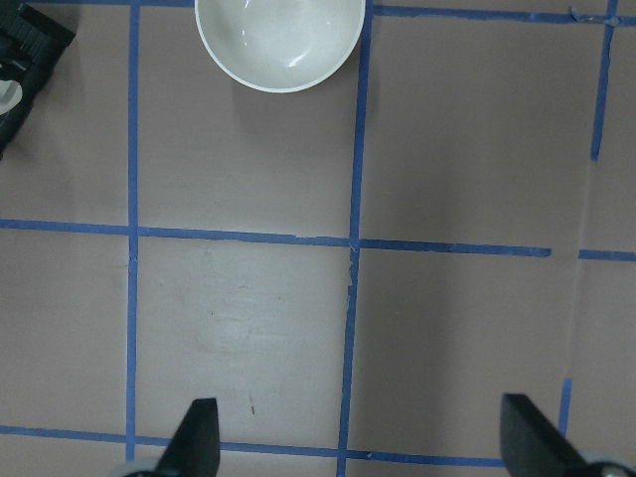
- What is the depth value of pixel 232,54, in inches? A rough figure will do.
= 17
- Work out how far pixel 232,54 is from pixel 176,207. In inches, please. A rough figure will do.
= 7
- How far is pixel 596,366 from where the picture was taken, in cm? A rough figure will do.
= 50
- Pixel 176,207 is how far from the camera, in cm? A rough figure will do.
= 50
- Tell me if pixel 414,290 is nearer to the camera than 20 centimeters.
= no
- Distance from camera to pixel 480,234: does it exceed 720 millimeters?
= no
